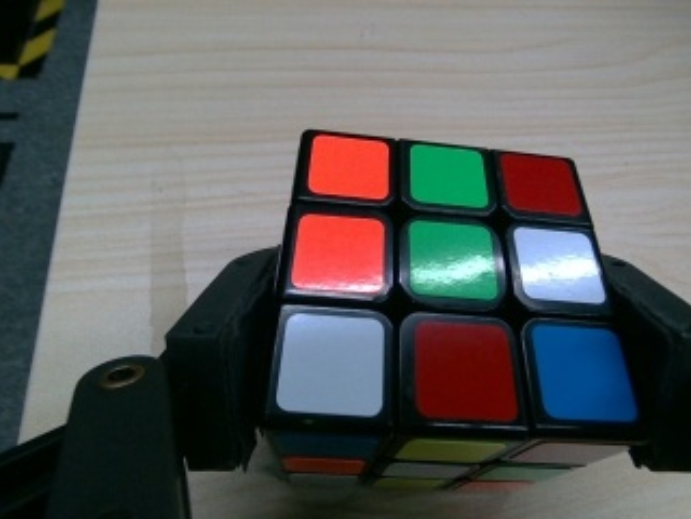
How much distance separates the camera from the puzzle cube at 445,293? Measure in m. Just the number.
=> 0.076
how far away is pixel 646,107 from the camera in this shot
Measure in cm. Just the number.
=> 19.5
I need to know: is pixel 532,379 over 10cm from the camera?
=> no
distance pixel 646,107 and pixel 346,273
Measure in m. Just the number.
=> 0.191
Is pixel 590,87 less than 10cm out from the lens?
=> no
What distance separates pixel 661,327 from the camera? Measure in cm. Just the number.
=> 6.6
